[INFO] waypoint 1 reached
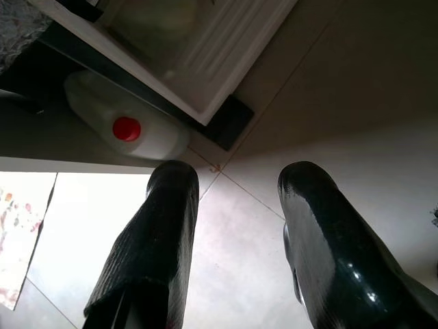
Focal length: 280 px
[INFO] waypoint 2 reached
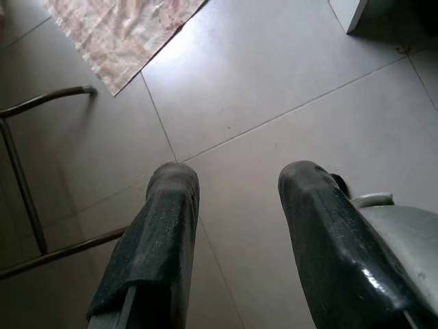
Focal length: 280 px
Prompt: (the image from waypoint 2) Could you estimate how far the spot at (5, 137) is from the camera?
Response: 72.4 centimeters

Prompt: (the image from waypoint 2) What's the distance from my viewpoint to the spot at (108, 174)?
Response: 79.4 centimeters

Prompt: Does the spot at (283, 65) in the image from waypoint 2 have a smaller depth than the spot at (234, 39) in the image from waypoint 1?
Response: No

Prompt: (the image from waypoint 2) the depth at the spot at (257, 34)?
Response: 67.3 centimeters

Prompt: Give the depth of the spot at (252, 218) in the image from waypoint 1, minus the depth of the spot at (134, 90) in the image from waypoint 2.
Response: -10.6 centimeters

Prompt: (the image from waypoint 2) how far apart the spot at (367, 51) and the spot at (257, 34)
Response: 25.5 centimeters

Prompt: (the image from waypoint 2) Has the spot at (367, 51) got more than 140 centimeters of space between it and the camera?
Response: No

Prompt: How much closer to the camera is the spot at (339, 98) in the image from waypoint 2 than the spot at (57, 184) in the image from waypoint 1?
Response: 15.7 centimeters

